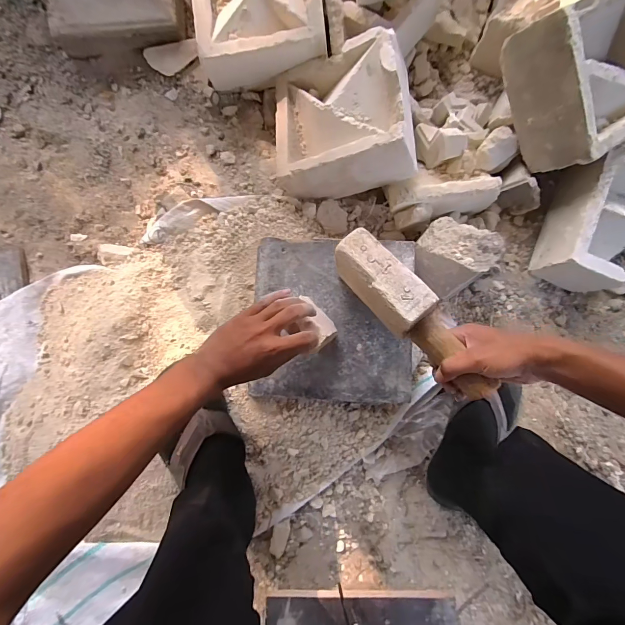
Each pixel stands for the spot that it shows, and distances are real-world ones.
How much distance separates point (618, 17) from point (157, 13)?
70.8 cm

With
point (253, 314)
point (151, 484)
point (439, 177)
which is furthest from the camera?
point (439, 177)

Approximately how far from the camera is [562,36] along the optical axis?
45.0 centimetres

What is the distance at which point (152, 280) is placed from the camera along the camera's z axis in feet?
1.860

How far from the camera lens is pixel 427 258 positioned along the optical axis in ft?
1.830

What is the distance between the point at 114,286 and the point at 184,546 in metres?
0.430

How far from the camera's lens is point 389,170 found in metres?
0.525

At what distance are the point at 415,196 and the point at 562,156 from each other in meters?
0.219

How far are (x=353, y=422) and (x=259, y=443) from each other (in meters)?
0.150

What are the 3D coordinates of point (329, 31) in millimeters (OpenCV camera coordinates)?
(28, -469, 587)

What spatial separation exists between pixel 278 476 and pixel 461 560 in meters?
0.336

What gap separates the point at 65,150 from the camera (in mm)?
622

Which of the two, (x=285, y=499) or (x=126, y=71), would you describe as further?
(x=126, y=71)

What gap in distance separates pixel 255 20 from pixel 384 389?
0.601 m

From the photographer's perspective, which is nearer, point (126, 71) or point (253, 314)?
point (253, 314)

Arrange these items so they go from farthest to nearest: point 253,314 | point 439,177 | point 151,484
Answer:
point 439,177 > point 151,484 > point 253,314

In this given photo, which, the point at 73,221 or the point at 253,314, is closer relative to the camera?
the point at 253,314

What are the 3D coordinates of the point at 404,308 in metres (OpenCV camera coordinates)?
(0.108, -0.005, 0.412)

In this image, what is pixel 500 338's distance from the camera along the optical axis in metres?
0.390

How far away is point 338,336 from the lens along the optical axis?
536 mm

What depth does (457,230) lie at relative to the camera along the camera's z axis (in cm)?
54.5

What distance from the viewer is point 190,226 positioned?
58.7cm

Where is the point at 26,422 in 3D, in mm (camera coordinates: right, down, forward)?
(-451, 173, 555)
